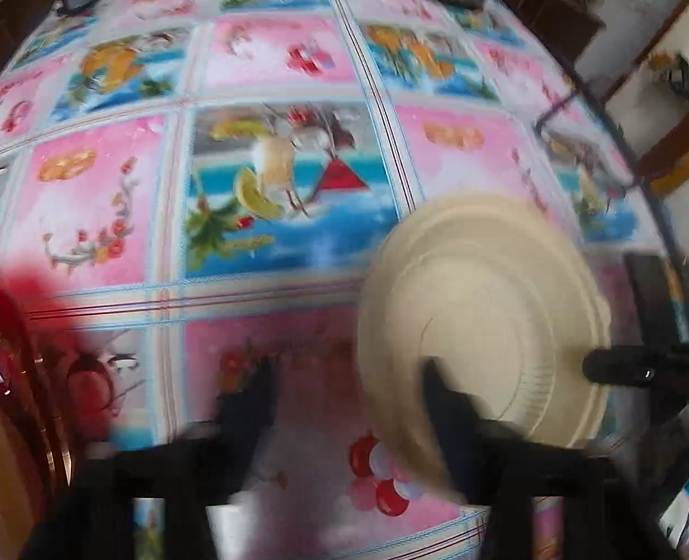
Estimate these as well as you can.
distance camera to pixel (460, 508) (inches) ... 5.6
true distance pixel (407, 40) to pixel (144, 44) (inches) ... 10.3
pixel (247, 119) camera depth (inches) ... 8.1
